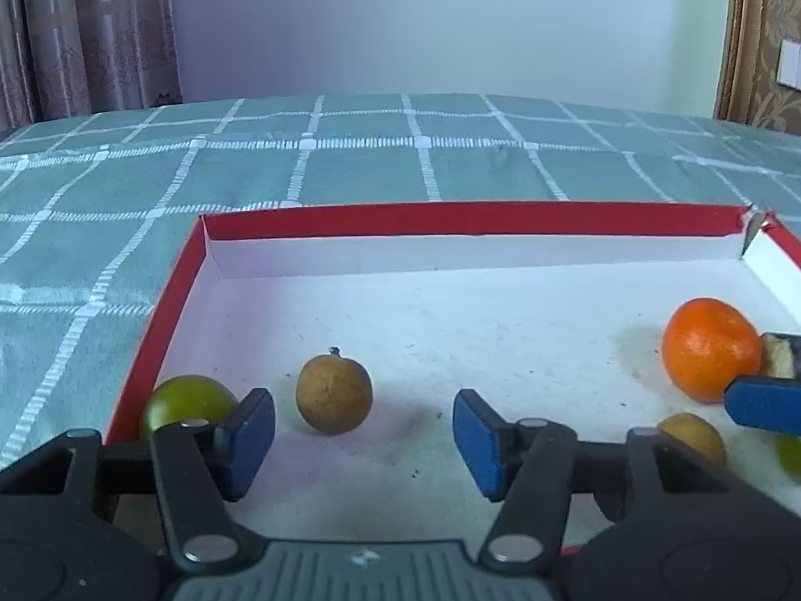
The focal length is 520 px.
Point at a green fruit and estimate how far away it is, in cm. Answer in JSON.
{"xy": [187, 401], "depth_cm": 14.4}
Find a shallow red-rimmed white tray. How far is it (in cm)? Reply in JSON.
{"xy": [170, 313], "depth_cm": 18.8}
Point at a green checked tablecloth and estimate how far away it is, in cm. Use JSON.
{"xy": [31, 223], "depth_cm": 30.9}
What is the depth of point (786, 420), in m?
0.120
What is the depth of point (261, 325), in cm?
22.0
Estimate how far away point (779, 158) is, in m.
0.456
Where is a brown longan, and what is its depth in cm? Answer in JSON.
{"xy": [335, 391], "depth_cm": 16.1}
